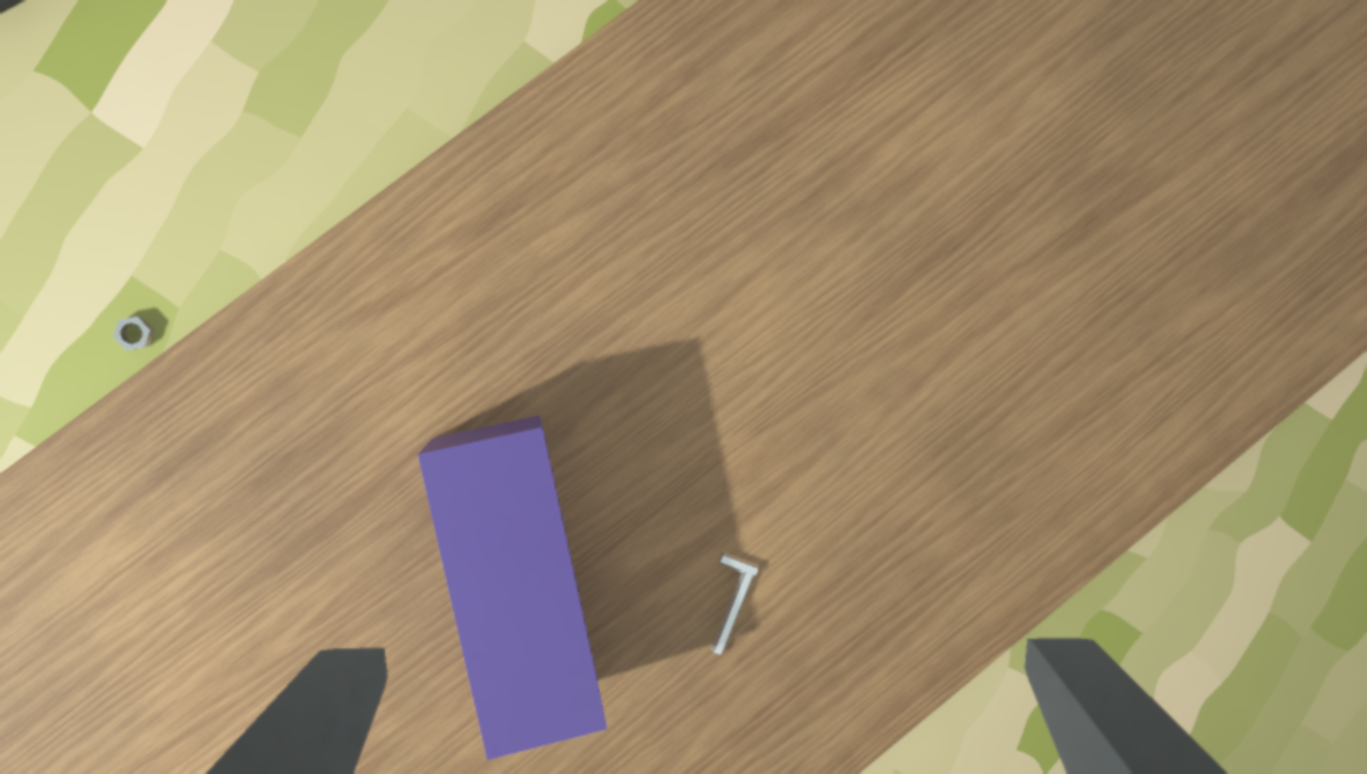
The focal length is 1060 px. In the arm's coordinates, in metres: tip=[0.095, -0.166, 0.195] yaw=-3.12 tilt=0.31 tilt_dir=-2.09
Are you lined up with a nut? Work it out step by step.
Nut: at (126, 341)
Where the gripper would land: (585, 435)
Gap right in the picture ≈ -0.143 m
Gap up in the picture ≈ 0.035 m
Picture right, in the arm's axes = (cos(yaw), sin(yaw)) = (cos(-3.12), sin(-3.12)) = (-1.000, -0.022)
Picture up, in the arm's axes = (-sin(yaw), cos(yaw)) = (0.022, -1.000)
Move = gap right × picture right + gap up × picture up = -0.143 × (-1.000, -0.022) + 0.035 × (0.022, -1.000) = (0.144, -0.032) m
Goal = tip + move = (0.095, -0.166) + (0.144, -0.032) = (0.239, -0.198) m
Length of the move = √(0.144² + (-0.032)²) = 0.148 m
Lined up (within 0.02 m)? 0.148 ≥ 0.02, so no
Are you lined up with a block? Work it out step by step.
Block: at (511, 586)
Where the gripper would land: (585, 435)
Gap right in the picture ≈ -0.025 m
Gap up in the picture ≈ -0.039 m
Picture right, in the arm's axes = (cos(yaw), sin(yaw)) = (cos(-3.12), sin(-3.12)) = (-1.000, -0.022)
Picture up, in the arm's axes = (-sin(yaw), cos(yaw)) = (0.022, -1.000)
Move = gap right × picture right + gap up × picture up = -0.025 × (-1.000, -0.022) + (-0.039) × (0.022, -1.000) = (0.024, 0.040) m
Goal = tip + move = (0.095, -0.166) + (0.024, 0.040) = (0.119, -0.126) m
Length of the move = √(0.024² + 0.040²) = 0.047 m
Lined up (within 0.02 m)? 0.047 ≥ 0.02, so no
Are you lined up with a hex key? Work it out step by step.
Hex key: at (735, 600)
Where the gripper would land: (585, 435)
Gap right in the picture ≈ 0.051 m
Gap up in the picture ≈ -0.058 m
Picture right, in the arm's axes = (cos(yaw), sin(yaw)) = (cos(-3.12), sin(-3.12)) = (-1.000, -0.022)
Picture up, in the arm's axes = (-sin(yaw), cos(yaw)) = (0.022, -1.000)
Move = gap right × picture right + gap up × picture up = 0.051 × (-1.000, -0.022) + (-0.058) × (0.022, -1.000) = (-0.052, 0.057) m
Goal = tip + move = (0.095, -0.166) + (-0.052, 0.057) = (0.043, -0.109) m
Length of the move = √((-0.052)² + 0.057²) = 0.077 m
Lined up (within 0.02 m)? 0.077 ≥ 0.02, so no
